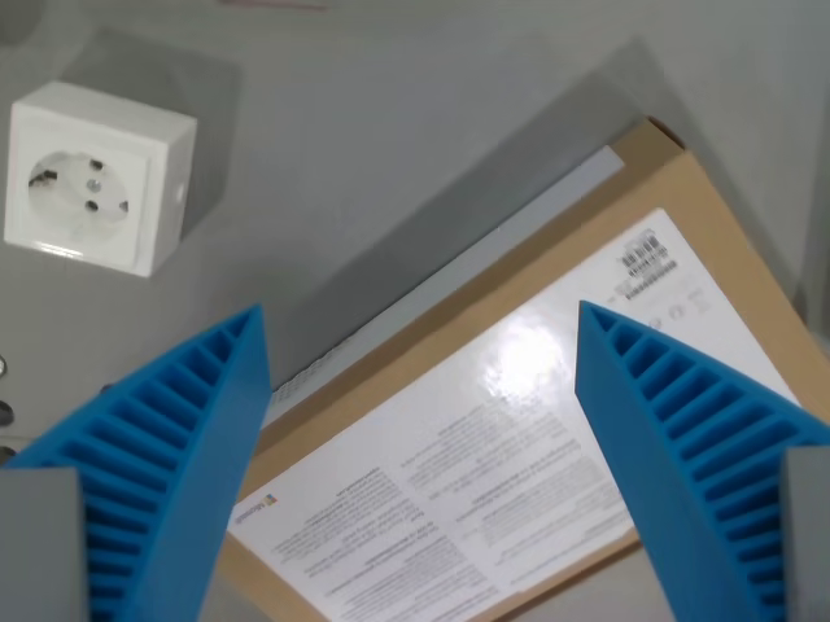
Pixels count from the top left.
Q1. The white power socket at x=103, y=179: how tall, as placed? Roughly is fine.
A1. 0.05 meters

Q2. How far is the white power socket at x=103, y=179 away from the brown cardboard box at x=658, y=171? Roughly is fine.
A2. 0.22 meters

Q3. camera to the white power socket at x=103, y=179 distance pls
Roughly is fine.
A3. 0.33 meters

